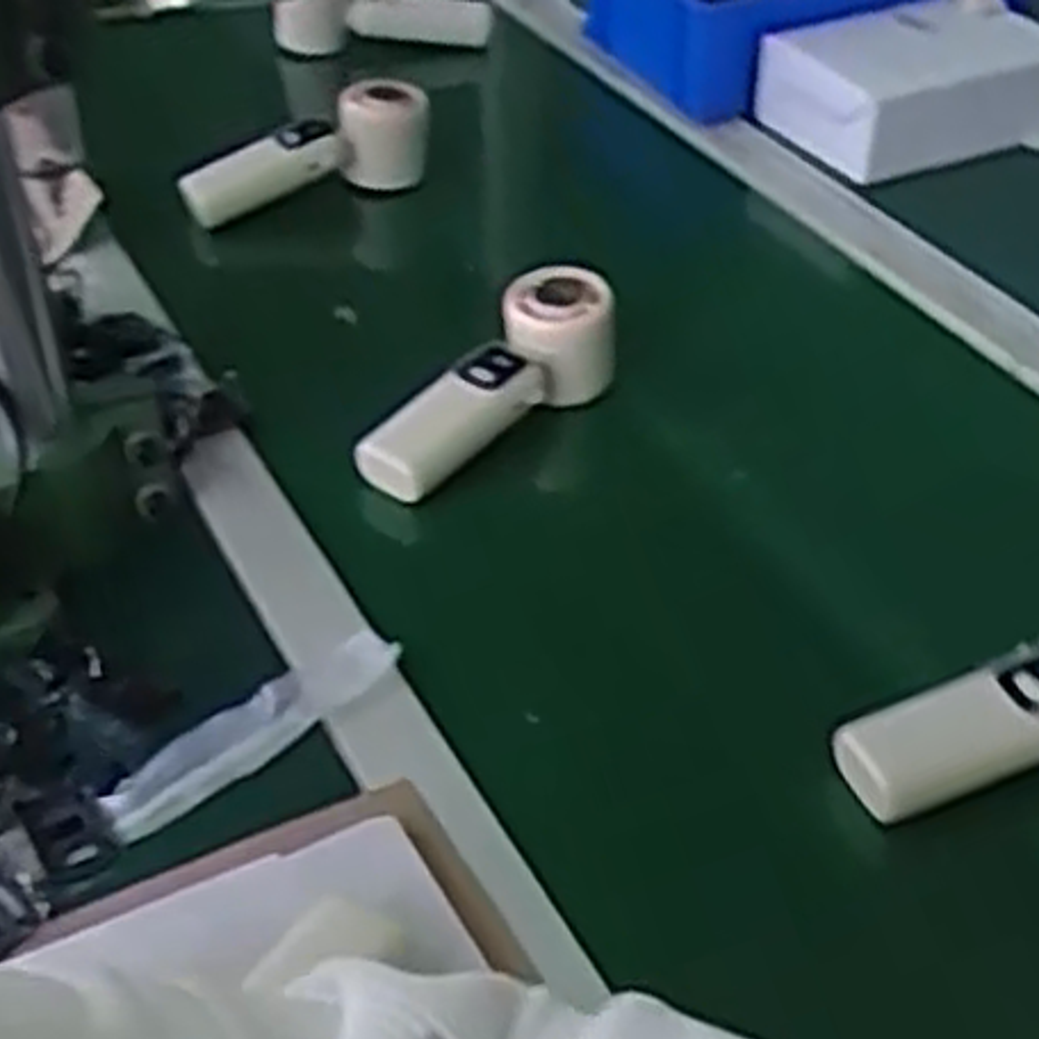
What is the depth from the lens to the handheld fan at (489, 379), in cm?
80.9
